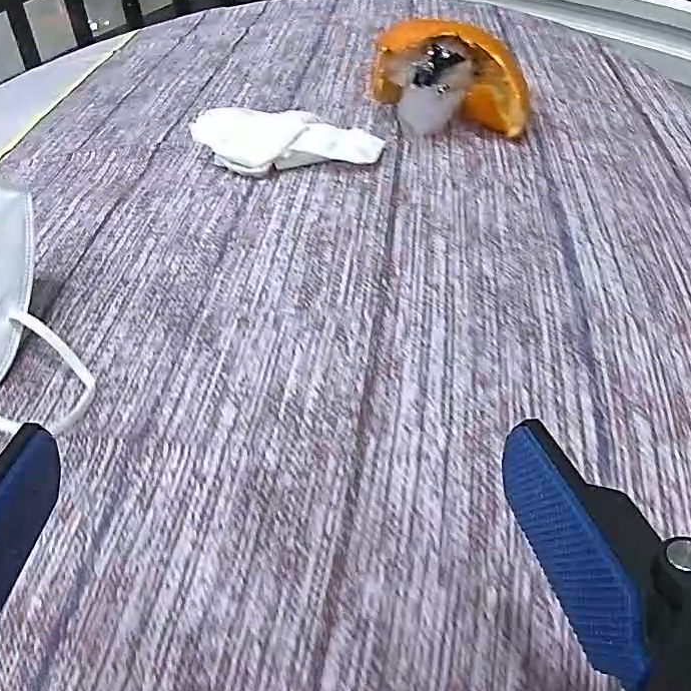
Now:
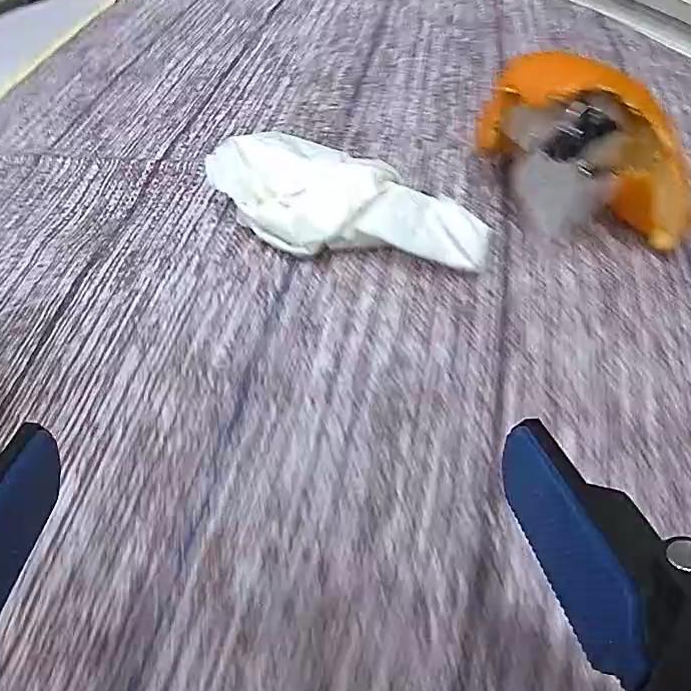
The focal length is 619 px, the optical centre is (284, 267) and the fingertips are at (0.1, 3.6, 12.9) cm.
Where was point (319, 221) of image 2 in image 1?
[266, 149]
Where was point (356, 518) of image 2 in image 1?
[296, 295]
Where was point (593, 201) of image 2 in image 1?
[450, 109]
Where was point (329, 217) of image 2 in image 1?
[273, 146]
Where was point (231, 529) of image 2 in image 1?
[217, 314]
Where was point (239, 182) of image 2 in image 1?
[212, 133]
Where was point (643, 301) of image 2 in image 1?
[499, 168]
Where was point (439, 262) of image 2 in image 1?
[350, 163]
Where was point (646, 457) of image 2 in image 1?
[498, 246]
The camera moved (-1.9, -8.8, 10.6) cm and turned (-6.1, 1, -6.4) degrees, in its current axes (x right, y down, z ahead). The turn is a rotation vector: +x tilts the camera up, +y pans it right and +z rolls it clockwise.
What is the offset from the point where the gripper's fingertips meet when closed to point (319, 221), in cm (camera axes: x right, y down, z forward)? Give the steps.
In image 1: (266, 149)
Lens distortion: small
With the camera's turn undone = (266, 149) rotated by (6.1, -1, 6.4) degrees = (272, 77)
Disparity in y = 77 - 221 = -144 px
Pixels from centre = 77 - 267 = -190 px
Depth = (focal length * move down - pixels from centre * move ahead) / disparity = (619 * (-8.8) - (-190) * 10.6) / (-144) = (-5447.2 - (-2014)) / (-144) = -3433.2 / (-144) = 23.8 cm
Right of the camera = (x - centre x) * depth / focal length = (319 - 284) * 23.8 / 619 = 1.3 cm
Down from the camera = (y - centre y) * depth / focal length = (221 - 267) * 23.8 / 619 = -1.8 cm
From the fingertips = (right, down, depth) - fingertips = (1.3, -1.8, 23.8) - (0.1, 3.6, 12.9) = (1.2, -5.4, 10.9) cm
Would closing now pinch that exact spot? no
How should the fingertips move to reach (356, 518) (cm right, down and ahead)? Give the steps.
In image 1: (296, 295)
Lens distortion: noticeable, but triangulation still works here
With the camera's turn undone = (296, 295) rotated by (6.1, -1, 6.4) degrees = (286, 230)
Disparity in y = 230 - 518 = -288 px
Pixels from centre = 230 - 267 = -37 px
Depth = (focal length * move down - pixels from centre * move ahead) / disparity = (619 * (-8.8) - (-37) * 10.6) / (-288) = (-5447.2 - (-392.2)) / (-288) = -5055 / (-288) = 17.6 cm
Right of the camera ≈ 2.2 cm
Down from the camera ≈ 7.6 cm
From the fingertips = (right, down, depth) - fingertips = (2.2, 7.6, 17.6) - (0.1, 3.6, 12.9) = (2.1, 4.0, 4.7) cm
Would closing now pinch that exact spot? no
